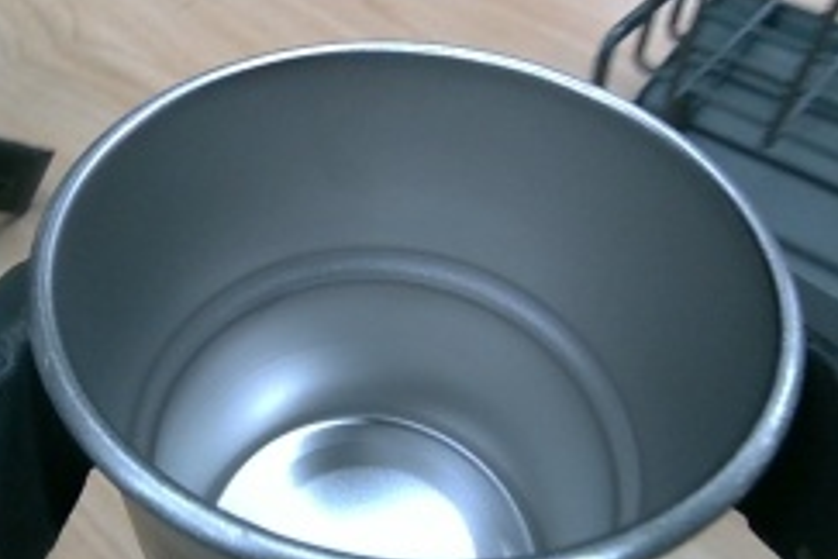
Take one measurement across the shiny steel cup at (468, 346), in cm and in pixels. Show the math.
True size ≈ 6.8 cm
Opposite edges: (36, 346), (801, 346)
Size in pixels = 801 - 36 = 765 px
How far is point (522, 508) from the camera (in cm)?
11.8
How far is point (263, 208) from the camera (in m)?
0.107
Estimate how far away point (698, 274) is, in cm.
8.4
